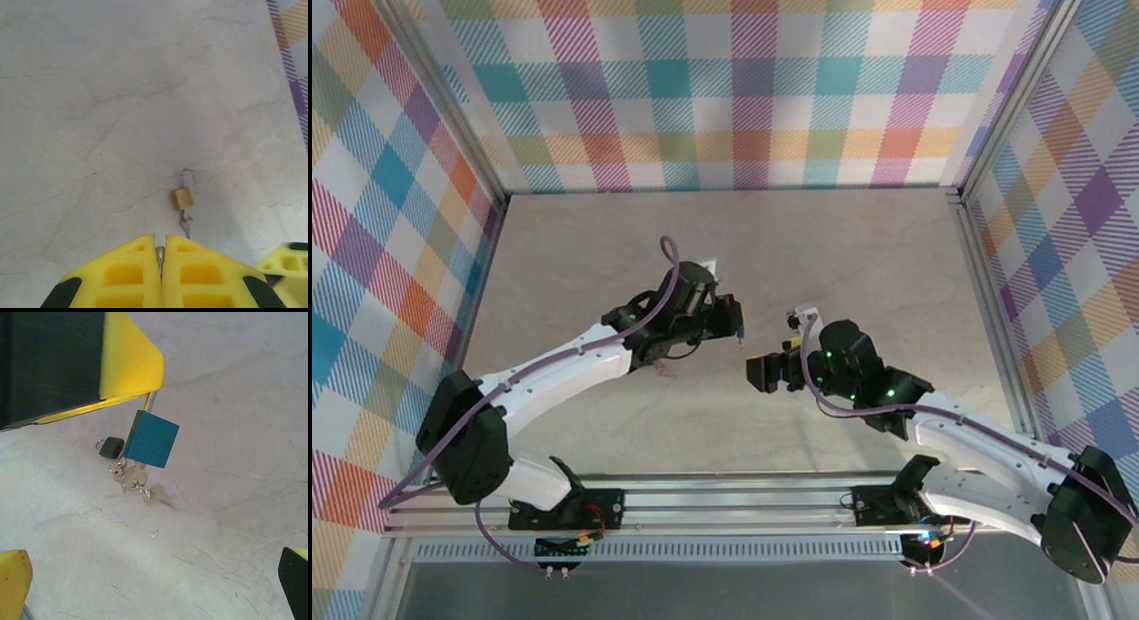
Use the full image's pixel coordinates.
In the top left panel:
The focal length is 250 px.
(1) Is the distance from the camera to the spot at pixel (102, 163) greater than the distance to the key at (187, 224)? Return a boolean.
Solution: false
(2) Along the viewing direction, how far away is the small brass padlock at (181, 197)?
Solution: About 309 mm from the camera.
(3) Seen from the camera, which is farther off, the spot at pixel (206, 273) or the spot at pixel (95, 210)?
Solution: The spot at pixel (95, 210), it's more distant.
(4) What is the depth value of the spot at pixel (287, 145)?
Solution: It's roughly 496 mm from the lens.
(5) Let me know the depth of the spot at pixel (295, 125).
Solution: 530 mm, roughly.
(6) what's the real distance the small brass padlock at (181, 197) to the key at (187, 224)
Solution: About 37 mm, straight-line.
